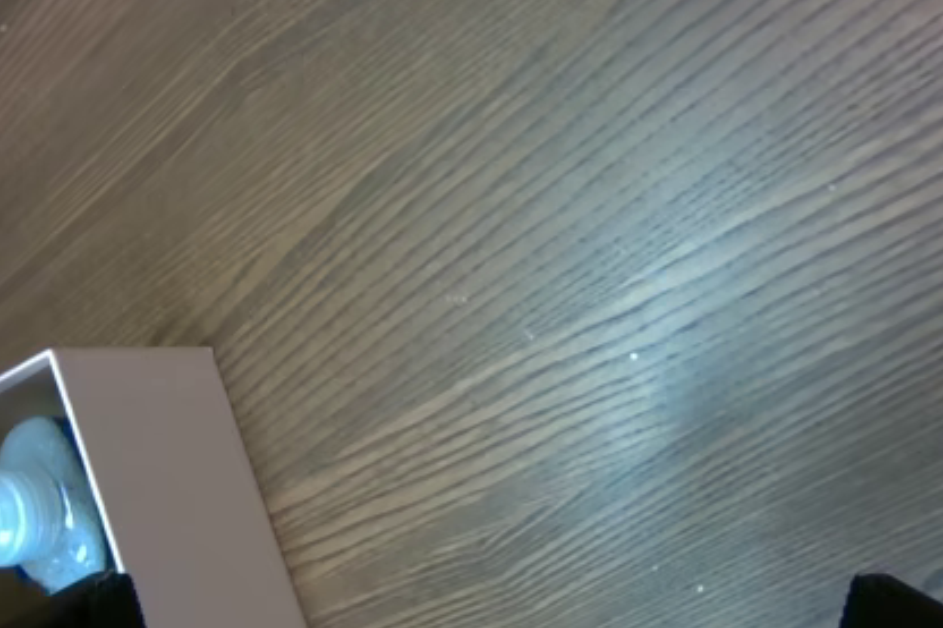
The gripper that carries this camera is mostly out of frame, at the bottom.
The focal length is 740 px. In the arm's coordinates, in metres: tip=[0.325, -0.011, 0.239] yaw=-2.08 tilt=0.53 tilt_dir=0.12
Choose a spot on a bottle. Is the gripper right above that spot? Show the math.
Bottle: pixel (19, 518)
Where the gripper would land: (665, 424)
Offset right in the picture: about -0.249 m
Offset up in the picture: about -0.038 m
Picture right, in the arm's axes = (cos(yaw), sin(yaw)) = (cos(-2.08), sin(-2.08)) = (-0.487, -0.873)
Picture up, in the arm's axes = (-sin(yaw), cos(yaw)) = (0.873, -0.487)
Move = offset right * picture right + offset up * picture up = -0.249 * (-0.487, -0.873) + (-0.038) * (0.873, -0.487) = (0.088, 0.236) m
Target = tip + move = (0.325, -0.011) + (0.088, 0.236) = (0.413, 0.225) m
Length of the move = sqrt(0.088^2 + 0.236^2) = 0.252 m
Lined up (within 0.02 m)? 0.252 >= 0.02, so no
